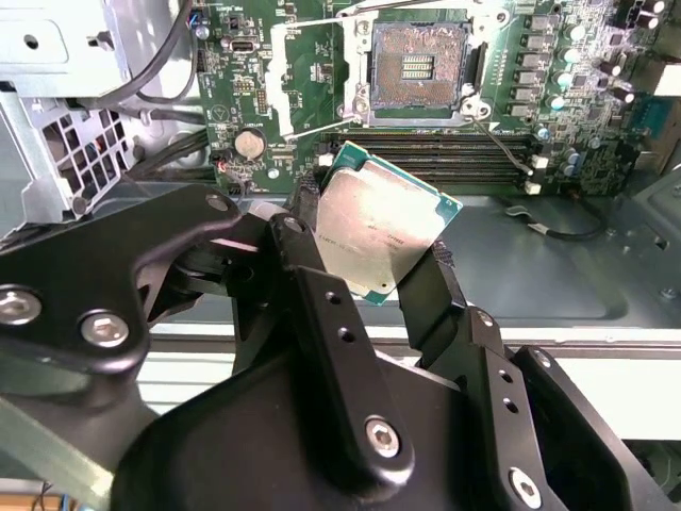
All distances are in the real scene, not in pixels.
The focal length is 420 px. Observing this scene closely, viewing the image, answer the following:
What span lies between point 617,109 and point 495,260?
0.446ft

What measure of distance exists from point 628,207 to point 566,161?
0.170ft

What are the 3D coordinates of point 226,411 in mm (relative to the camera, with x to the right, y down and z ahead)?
(-17, 24, 64)

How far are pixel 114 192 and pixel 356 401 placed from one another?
31.0 cm

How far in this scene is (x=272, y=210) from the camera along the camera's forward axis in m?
0.130

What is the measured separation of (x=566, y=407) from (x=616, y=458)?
1.5 cm

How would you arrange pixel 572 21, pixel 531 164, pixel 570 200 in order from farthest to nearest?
pixel 570 200, pixel 531 164, pixel 572 21

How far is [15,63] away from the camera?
195mm

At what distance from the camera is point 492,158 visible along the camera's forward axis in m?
0.299

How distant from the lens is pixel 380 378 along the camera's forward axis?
7.5 centimetres

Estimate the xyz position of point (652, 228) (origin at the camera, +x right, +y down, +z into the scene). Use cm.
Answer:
(18.5, -1.4, 24.5)

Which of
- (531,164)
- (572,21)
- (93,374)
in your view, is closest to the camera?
(93,374)

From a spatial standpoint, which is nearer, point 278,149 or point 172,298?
point 172,298

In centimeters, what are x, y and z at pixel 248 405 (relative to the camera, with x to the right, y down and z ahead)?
(-1.4, 2.4, 6.6)

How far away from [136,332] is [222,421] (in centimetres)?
1.9

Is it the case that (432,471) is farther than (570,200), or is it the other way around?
(570,200)

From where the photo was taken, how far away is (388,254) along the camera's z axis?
0.513ft

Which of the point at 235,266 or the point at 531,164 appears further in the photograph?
the point at 531,164

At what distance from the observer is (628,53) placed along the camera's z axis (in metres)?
0.259

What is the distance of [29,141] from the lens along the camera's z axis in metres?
0.219

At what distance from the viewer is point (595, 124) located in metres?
0.285

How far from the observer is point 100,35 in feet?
0.615

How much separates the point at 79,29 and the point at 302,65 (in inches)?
4.96
